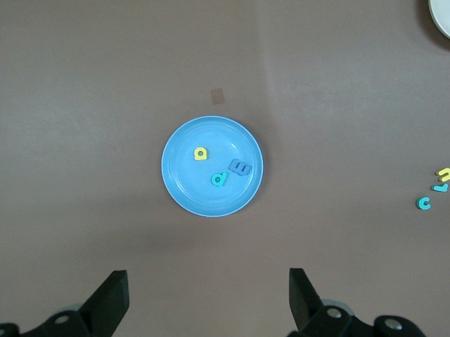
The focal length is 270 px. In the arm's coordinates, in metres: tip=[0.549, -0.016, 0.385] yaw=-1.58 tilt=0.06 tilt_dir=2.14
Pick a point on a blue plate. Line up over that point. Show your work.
Blue plate: pixel (209, 187)
Where the gripper would land: (232, 179)
Gap right in the picture ≈ -0.046 m
Gap up in the picture ≈ -0.017 m
Picture right, in the arm's axes = (cos(yaw), sin(yaw)) = (cos(-1.58), sin(-1.58)) = (-0.009, -1.000)
Picture up, in the arm's axes = (-sin(yaw), cos(yaw)) = (1.000, -0.009)
Move = gap right × picture right + gap up × picture up = -0.046 × (-0.009, -1.000) + (-0.017) × (1.000, -0.009) = (-0.017, 0.046) m
New position = tip + move = (0.549, -0.016) + (-0.017, 0.046) = (0.532, 0.030) m
Distance to move = √((-0.017)² + 0.046²) = 0.049 m
Lined up to begin with (within 0.02 m)? 0.049 ≥ 0.02, so no
